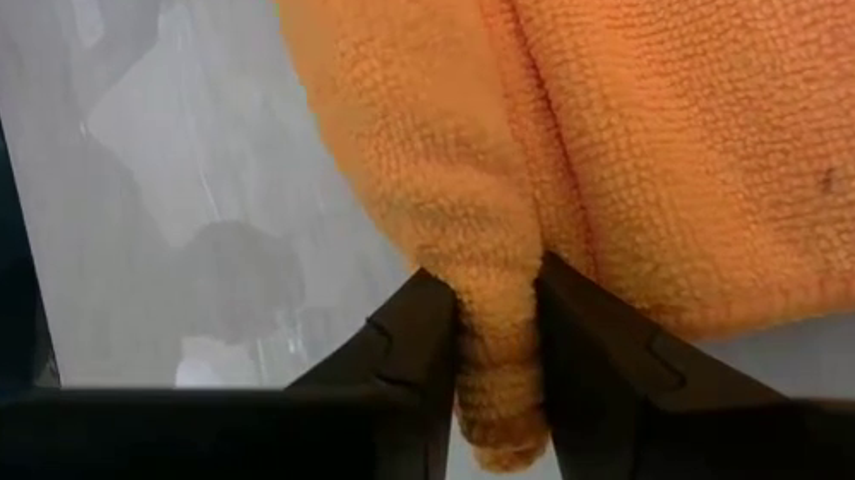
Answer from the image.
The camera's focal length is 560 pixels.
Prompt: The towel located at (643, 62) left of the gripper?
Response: no

